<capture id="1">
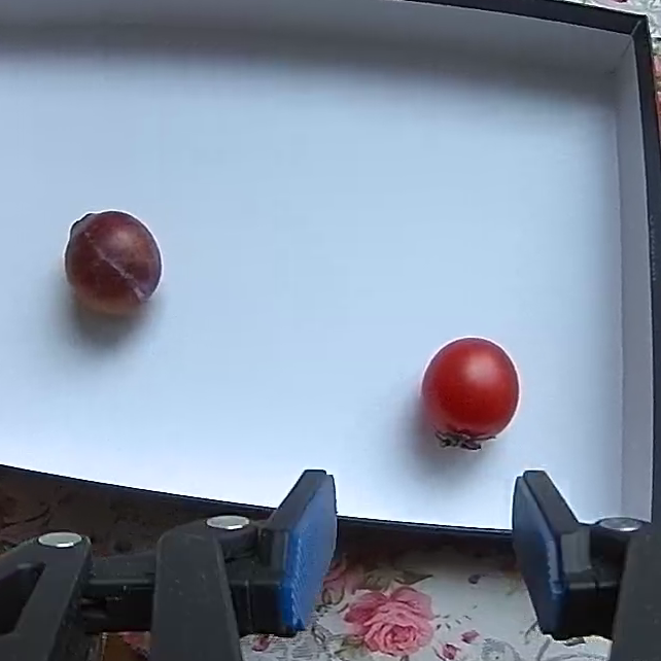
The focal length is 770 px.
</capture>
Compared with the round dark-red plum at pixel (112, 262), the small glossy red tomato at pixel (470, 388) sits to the right in the photo.
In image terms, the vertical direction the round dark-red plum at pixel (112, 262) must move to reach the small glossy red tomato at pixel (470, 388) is down.
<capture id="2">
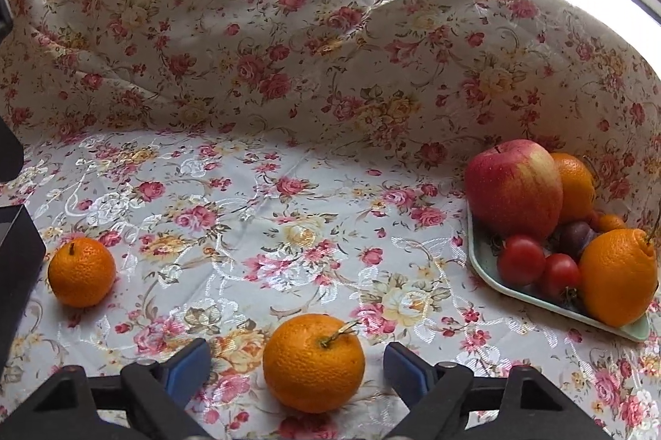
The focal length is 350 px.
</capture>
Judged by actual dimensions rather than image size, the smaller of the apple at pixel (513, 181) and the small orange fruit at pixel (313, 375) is the small orange fruit.
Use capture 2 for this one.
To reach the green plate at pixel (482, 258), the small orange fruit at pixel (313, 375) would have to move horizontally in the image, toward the right.
